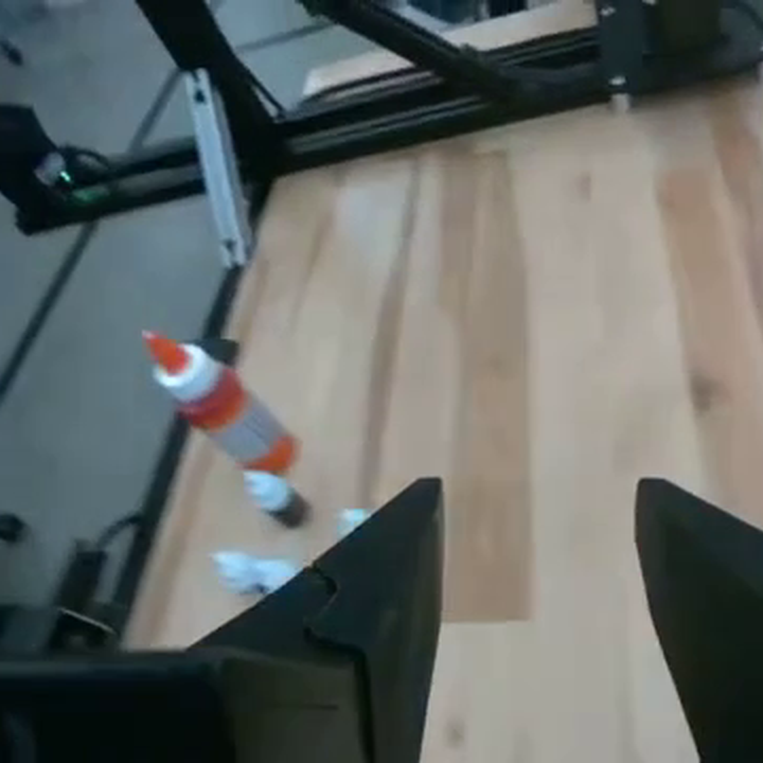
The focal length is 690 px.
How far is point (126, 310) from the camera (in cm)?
202.6
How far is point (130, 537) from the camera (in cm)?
42.1
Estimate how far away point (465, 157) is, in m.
0.554
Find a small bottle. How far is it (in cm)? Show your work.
Position in the image: (225, 412)
Endpoints: (191, 424), (240, 381)
Size in pixels = sqrt((240 - 191)^2 + (424 - 381)^2) = 65 px
Real size ≈ 3.5 cm
Depth = focal length * real size / size in pixels = 690 * 3.5 / 65 = 37.2 cm
